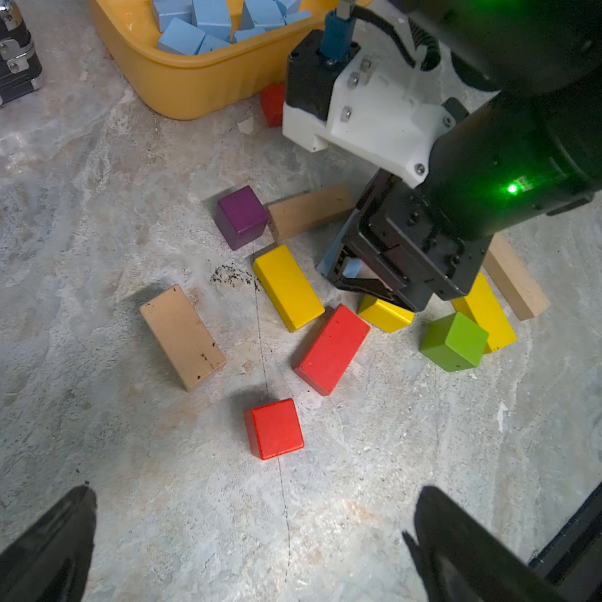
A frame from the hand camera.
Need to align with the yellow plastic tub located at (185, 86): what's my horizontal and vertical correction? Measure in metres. 0.053 m left; 0.112 m up.
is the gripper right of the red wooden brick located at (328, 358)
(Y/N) N.
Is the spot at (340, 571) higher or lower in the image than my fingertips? Lower.
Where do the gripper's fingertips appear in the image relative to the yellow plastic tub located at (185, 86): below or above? Below.
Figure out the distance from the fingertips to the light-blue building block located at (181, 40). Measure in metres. Approx. 0.325 m.
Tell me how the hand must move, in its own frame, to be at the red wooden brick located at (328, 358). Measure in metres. 0.054 m right; 0.053 m down; 0.140 m forward.
